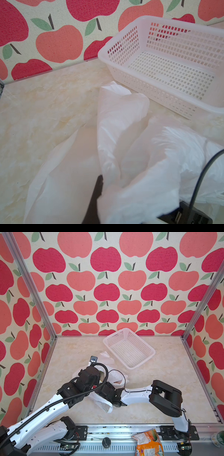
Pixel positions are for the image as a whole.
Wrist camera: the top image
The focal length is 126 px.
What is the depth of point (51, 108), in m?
0.442
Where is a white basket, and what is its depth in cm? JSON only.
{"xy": [169, 95], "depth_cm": 29.4}
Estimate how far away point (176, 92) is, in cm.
26.6
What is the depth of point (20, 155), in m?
0.366
